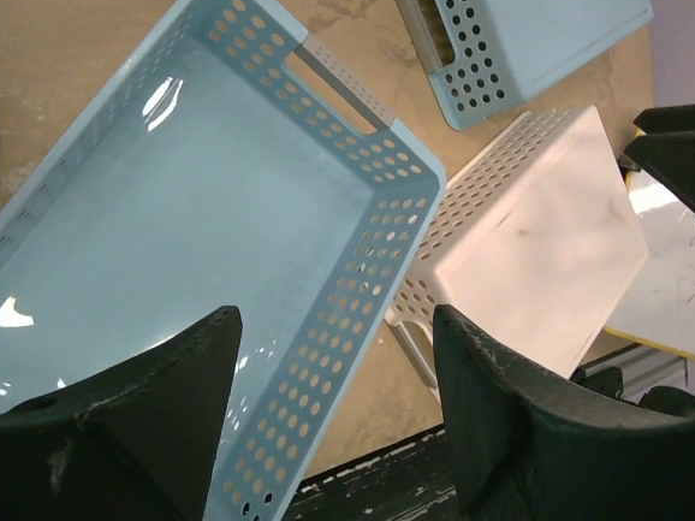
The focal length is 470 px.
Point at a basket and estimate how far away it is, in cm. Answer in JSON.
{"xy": [177, 246], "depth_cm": 32.6}
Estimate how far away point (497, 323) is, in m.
0.38
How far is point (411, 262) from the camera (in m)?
0.37
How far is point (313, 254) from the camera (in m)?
0.39
